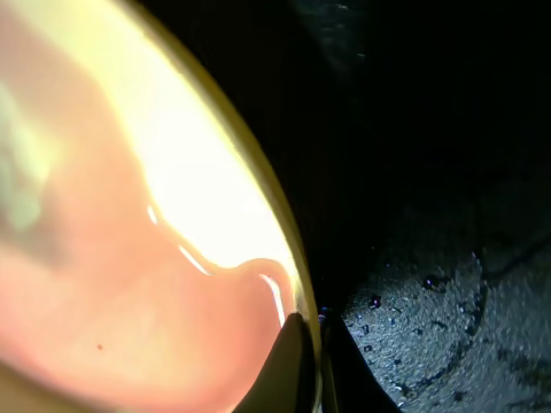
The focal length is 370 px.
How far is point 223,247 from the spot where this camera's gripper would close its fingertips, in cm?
3.2

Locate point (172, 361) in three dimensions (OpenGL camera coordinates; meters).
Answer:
(-0.033, -0.051, -0.125)

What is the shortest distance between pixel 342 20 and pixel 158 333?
0.105 metres

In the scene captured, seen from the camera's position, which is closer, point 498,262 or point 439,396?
point 498,262

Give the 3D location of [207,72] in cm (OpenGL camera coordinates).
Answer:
(-1.5, 2.9, -8.2)

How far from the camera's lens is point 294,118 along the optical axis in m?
0.082

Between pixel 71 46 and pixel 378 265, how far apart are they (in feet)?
0.295

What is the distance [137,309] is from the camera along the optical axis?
0.121 m

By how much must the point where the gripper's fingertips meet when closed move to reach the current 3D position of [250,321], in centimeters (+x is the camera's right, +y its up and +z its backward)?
(-1.4, 0.2, -1.2)

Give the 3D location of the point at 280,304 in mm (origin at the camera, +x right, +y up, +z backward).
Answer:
(2, -26, -99)

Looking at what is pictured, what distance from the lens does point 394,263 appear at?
91 millimetres

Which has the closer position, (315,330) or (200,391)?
(315,330)

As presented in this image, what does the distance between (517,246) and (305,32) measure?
0.212ft

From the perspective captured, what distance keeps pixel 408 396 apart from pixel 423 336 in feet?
0.084

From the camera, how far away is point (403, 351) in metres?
0.103

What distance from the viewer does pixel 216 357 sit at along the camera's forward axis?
117 millimetres

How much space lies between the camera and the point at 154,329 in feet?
0.401

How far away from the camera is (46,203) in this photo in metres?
0.117

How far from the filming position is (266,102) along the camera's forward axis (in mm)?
82

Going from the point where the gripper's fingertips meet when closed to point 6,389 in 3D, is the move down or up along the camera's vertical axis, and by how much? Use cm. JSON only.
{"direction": "down", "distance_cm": 3.7}

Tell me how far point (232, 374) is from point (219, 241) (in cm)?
4.7

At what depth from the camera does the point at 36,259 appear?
0.425 feet

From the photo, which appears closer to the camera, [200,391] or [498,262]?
[498,262]

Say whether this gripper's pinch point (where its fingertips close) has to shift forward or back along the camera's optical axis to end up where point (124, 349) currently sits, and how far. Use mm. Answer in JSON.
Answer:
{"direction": "forward", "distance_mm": 36}

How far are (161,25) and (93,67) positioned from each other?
0.066 feet
